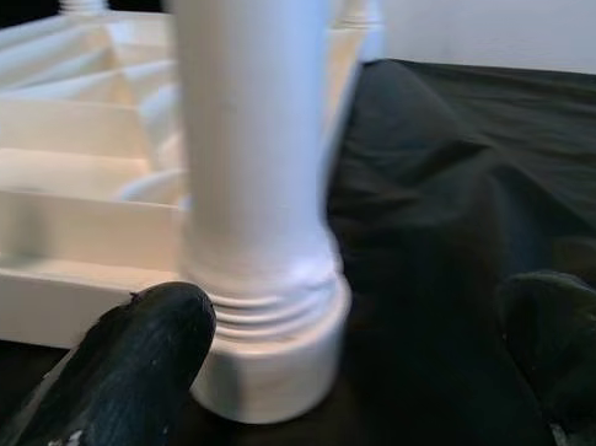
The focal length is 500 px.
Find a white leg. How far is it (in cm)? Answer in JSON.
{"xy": [248, 15], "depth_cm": 9.5}
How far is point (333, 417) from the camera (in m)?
0.148
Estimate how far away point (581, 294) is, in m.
0.079
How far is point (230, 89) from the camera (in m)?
0.102
